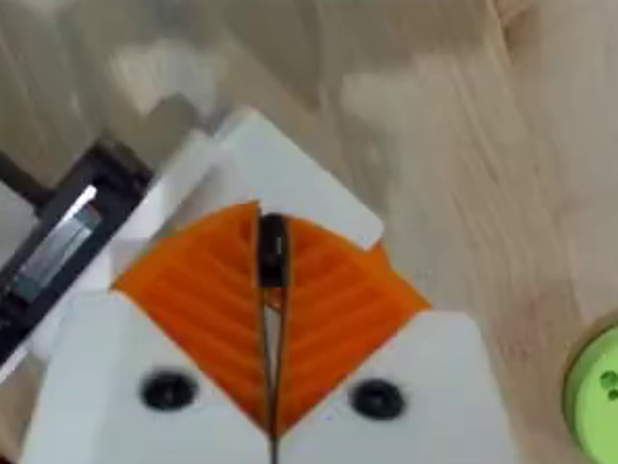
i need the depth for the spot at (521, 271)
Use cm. 40.8 centimeters from the camera.
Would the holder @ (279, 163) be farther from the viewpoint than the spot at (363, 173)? no
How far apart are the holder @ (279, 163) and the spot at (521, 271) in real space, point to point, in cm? Approximately 23.1 centimeters.
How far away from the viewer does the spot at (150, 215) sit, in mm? Maybe 195 millimeters.
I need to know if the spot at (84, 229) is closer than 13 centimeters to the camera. no
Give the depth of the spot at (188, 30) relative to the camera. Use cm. 36.2 centimeters from the camera.
